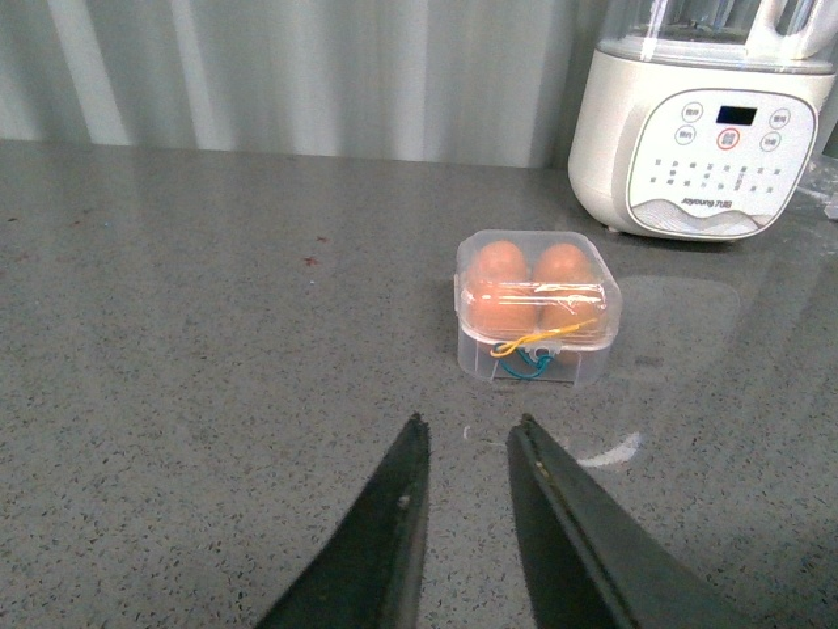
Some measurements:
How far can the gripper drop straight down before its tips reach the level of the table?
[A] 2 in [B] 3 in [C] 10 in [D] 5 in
[D] 5 in
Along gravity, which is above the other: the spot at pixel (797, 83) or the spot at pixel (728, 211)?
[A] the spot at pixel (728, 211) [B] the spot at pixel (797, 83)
[B] the spot at pixel (797, 83)
